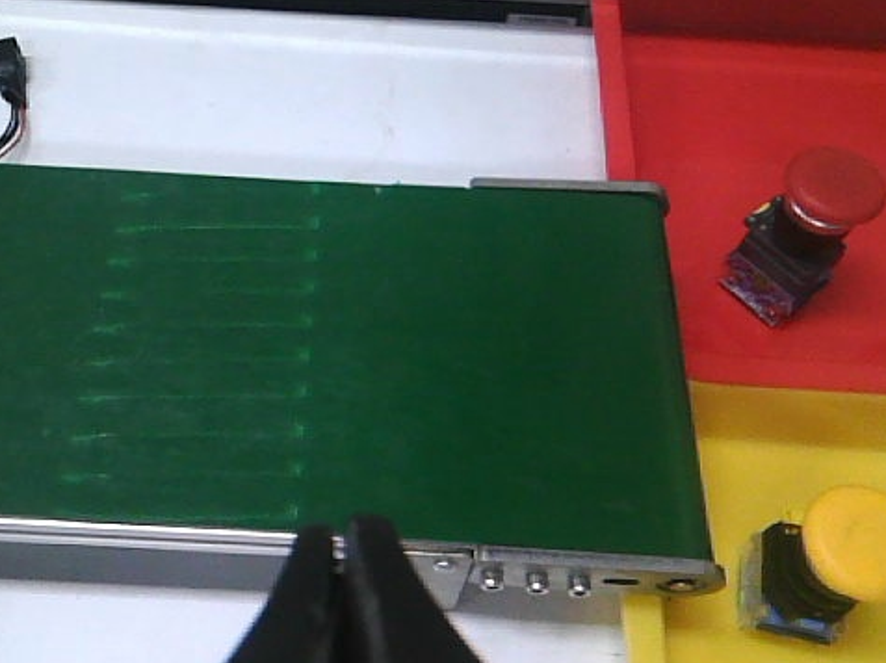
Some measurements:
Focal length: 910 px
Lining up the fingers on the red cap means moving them 186 millimeters to the right and 2 millimeters up.
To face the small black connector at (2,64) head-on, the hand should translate 180 millimeters to the left and 40 millimeters up.
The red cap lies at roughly 353 millimeters from the camera.
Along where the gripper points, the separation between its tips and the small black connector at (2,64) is 399 millimeters.
